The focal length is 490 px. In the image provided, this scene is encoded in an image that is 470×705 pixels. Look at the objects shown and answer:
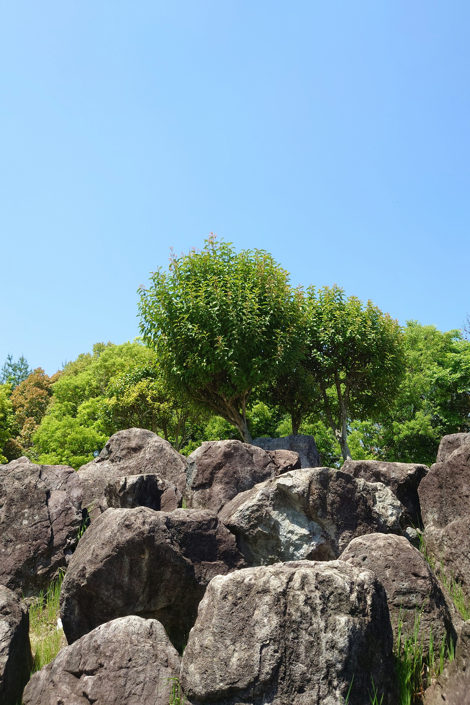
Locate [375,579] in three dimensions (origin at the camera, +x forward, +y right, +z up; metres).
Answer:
(4.04, 1.15, -1.85)

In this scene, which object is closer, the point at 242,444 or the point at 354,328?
the point at 242,444

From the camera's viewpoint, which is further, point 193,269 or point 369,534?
point 193,269

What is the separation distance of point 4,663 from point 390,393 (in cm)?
1874

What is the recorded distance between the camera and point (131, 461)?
873 centimetres

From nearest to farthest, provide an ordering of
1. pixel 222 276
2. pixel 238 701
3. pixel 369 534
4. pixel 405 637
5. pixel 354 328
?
pixel 238 701
pixel 405 637
pixel 369 534
pixel 222 276
pixel 354 328

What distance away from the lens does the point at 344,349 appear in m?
19.7

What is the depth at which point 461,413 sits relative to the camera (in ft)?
97.0

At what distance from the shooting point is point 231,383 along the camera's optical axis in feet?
51.7

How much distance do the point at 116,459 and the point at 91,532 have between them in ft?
10.7

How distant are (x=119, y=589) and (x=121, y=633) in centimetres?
98

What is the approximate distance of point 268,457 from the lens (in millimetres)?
7840

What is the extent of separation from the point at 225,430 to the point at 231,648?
93.1 feet

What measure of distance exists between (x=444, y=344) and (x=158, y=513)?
32.2 meters

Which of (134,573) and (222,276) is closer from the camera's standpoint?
(134,573)

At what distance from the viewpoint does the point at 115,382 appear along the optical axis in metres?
24.7

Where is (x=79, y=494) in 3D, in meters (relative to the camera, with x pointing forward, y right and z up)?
(7.82, -2.46, -2.25)

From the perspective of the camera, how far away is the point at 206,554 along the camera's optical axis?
5484 mm

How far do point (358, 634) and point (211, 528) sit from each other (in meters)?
2.30

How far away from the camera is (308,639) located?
11.8 ft

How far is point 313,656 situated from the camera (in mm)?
3564

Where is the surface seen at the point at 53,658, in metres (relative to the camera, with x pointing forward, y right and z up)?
(5.38, -1.98, -3.33)

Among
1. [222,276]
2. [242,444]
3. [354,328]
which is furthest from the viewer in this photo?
[354,328]
